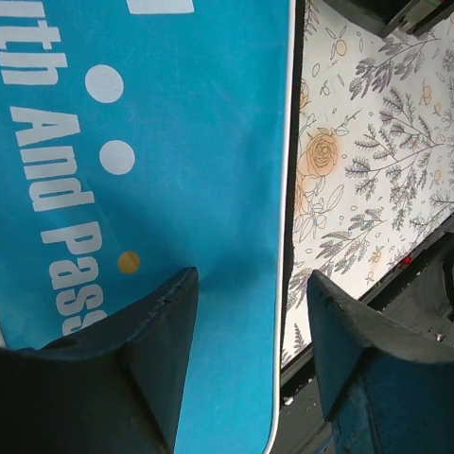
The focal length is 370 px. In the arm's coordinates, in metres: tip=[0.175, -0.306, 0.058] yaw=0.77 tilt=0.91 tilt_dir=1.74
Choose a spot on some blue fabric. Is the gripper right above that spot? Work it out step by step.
Blue fabric: pixel (141, 188)
Where the gripper would land: (237, 272)
Gap right in the image ≈ -0.038 m
Gap up in the image ≈ 0.035 m
Image right, in the arm's axes = (cos(yaw), sin(yaw)) = (cos(0.77), sin(0.77)) = (0.718, 0.696)
Image up, in the arm's axes = (-sin(yaw), cos(yaw)) = (-0.696, 0.718)
Move = gap right × image right + gap up × image up = -0.038 × (0.718, 0.696) + 0.035 × (-0.696, 0.718) = (-0.052, -0.001) m
Goal = tip + move = (0.175, -0.306) + (-0.052, -0.001) = (0.123, -0.307) m
Distance to move = √((-0.052)² + (-0.001)²) = 0.052 m
Lined up (within 0.02 m)? 0.052 ≥ 0.02, so no
